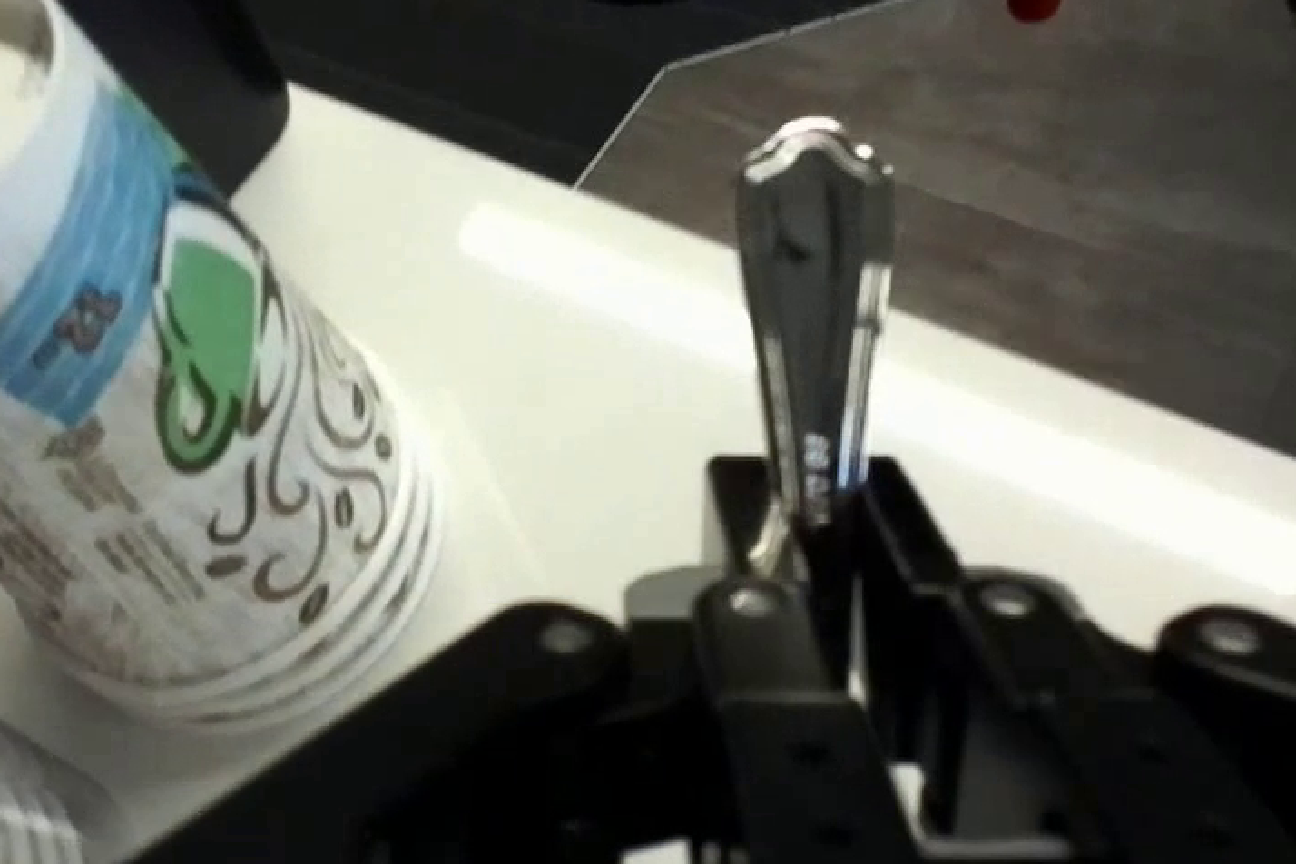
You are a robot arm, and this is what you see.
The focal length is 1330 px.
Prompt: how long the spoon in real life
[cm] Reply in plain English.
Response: A ruler laid along the spoon would read about 5.1cm.

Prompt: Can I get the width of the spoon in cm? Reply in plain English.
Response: The real-world width of the spoon is close to 1.6cm.

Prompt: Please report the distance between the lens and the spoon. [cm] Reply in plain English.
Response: The spoon appears at a camera distance of 16.2cm.

